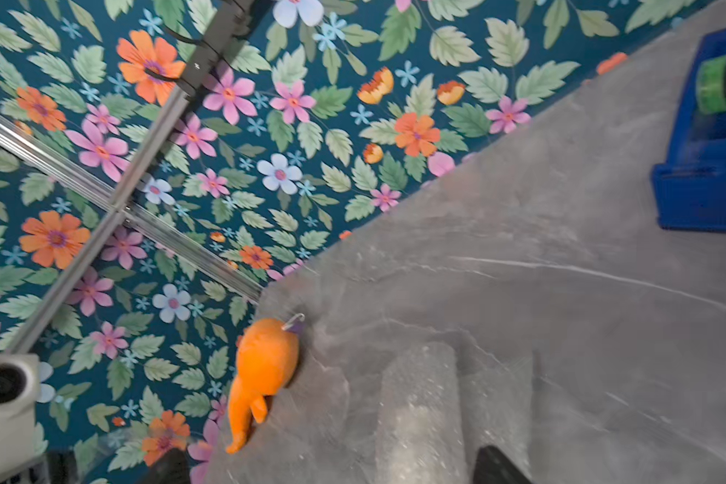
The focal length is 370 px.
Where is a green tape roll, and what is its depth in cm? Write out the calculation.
Pixel: (715, 103)
Edge pixels: (716, 57), (717, 112)
Size in pixels = √((717 - 716)² + (112 - 57)²) = 55 px
True size ≈ 4.1 cm
Distance from the camera = focal length · true size / size in pixels = 370 · 4.1 / 55 = 27.6 cm
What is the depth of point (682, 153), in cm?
28.2
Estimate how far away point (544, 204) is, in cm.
42.5
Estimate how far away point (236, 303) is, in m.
0.986
